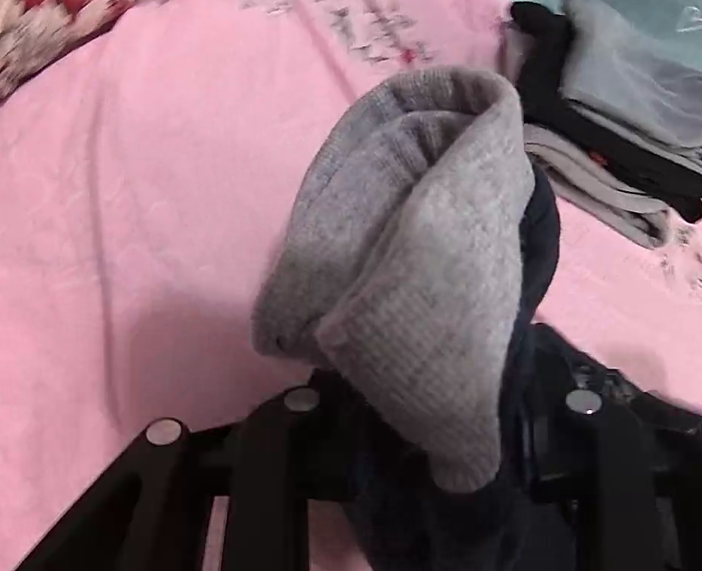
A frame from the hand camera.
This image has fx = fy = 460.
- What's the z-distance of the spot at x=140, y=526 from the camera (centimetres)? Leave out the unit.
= 5.7
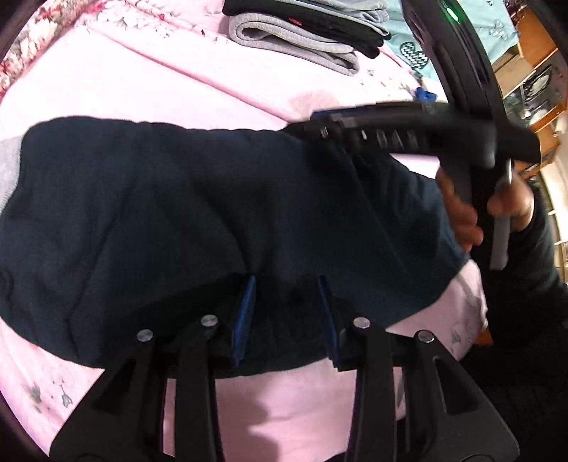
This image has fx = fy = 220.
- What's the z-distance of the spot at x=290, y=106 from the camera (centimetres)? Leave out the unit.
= 21.3
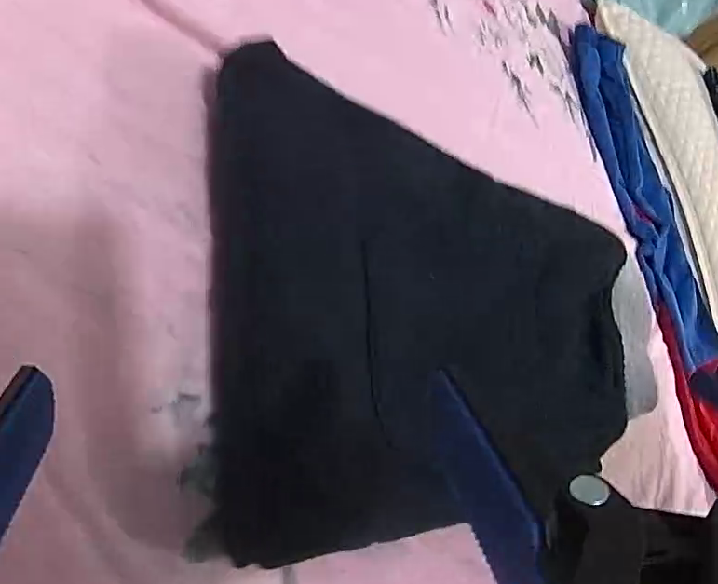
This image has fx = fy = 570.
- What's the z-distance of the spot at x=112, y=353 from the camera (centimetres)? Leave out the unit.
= 16.1
